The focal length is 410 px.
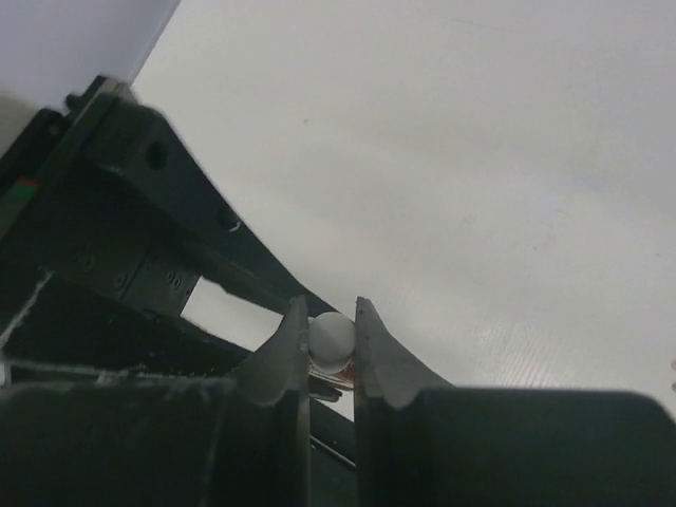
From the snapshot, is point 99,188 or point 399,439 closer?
point 399,439

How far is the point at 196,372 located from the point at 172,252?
4.7cm

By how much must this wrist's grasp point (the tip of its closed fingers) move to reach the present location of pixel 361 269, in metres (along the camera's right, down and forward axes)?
(0.025, -0.006, 0.279)

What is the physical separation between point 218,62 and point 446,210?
0.37m

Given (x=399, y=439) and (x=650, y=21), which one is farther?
(x=650, y=21)

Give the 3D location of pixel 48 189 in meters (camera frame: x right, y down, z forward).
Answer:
(-0.069, -0.016, 0.096)

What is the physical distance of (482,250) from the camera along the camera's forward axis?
15.72 inches

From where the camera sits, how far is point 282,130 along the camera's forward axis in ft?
1.63

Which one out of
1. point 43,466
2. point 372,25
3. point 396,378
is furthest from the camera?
point 372,25

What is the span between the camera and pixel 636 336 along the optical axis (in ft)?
1.14

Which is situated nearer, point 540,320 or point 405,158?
point 540,320

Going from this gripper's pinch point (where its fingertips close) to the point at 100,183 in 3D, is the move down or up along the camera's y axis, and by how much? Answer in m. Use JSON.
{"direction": "up", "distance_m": 0.038}

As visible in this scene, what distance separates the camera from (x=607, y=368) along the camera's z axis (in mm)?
348

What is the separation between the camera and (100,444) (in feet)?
0.10

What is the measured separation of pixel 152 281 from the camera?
14.7 cm

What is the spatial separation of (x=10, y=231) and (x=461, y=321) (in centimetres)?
35.9

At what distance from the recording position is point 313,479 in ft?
1.28

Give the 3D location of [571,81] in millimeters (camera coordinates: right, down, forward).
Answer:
(236, -180, 413)

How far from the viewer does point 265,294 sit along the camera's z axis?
16.0 centimetres

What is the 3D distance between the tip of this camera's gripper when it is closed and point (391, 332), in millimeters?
267

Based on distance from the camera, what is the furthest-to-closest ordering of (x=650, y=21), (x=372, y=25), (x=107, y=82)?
(x=372, y=25) → (x=650, y=21) → (x=107, y=82)

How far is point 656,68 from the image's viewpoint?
0.39 metres

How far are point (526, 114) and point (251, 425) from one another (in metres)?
0.46

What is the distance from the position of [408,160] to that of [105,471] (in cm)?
44.0

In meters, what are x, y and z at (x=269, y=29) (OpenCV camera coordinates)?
(-0.092, -0.305, 0.542)

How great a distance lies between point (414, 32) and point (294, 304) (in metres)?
0.46

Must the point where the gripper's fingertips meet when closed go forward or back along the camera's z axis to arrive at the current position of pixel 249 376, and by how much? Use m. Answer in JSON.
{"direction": "back", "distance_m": 0.070}
